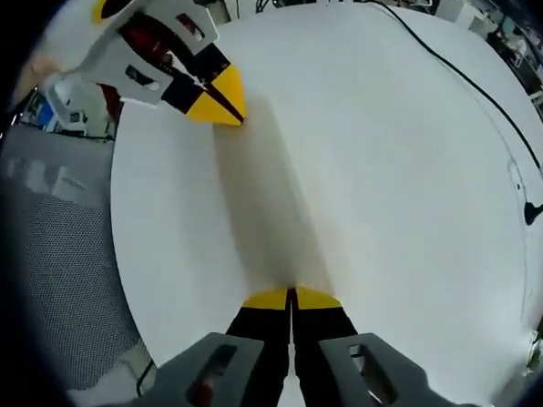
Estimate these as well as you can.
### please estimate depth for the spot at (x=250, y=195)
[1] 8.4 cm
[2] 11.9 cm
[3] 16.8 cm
[3]

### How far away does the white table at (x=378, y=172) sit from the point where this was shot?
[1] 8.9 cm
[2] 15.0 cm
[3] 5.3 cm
[2]

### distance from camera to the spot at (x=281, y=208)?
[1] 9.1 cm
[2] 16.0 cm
[2]

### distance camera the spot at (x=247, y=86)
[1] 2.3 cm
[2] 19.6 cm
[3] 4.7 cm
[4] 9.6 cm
[2]

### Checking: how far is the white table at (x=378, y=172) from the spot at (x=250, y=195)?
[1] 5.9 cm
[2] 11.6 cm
[2]

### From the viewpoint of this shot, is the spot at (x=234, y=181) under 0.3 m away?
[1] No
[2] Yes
[2]

